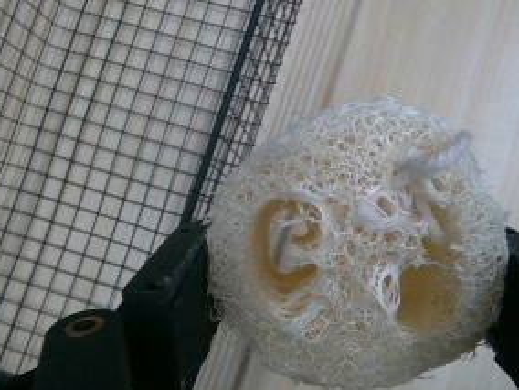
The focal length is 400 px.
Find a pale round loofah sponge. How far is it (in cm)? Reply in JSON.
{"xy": [357, 235], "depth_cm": 7.8}
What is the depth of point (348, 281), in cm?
7.9
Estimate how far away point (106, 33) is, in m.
0.25
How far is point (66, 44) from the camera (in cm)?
24.7
